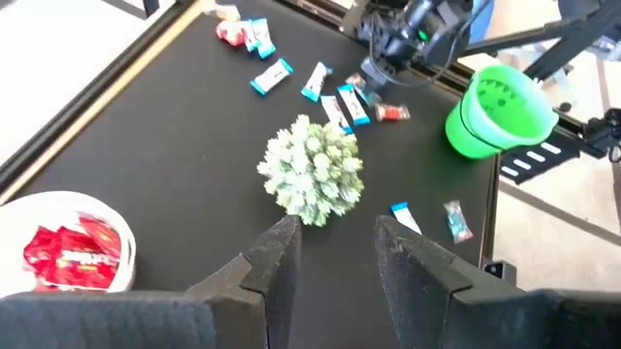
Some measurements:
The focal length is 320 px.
how far away is the surface at (141, 35) from the camera in this shot
(in cm) Return JSON.

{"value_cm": 58.6}

What's the distance between the surface at (446, 307) and the surface at (141, 35) (cm)? Return JSON.

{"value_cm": 69.5}

Distance of the surface at (446, 307) from the lens (cm)? Return JSON.

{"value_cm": 6.2}

Distance from the surface at (517, 179) to the surface at (95, 47) (cm)? Return JSON.

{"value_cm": 194.7}

Farther one, the surface at (517, 179) or the surface at (95, 47)? Return JSON.

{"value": "surface at (95, 47)"}

What's the distance from my viewpoint to the surface at (183, 257) (cm)? Return JSON.

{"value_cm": 45.2}

Depth to the surface at (570, 103), please. (in cm) Return JSON.

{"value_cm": 219.8}

The surface at (325, 318) — depth (cm)? Return JSON.

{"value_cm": 46.0}

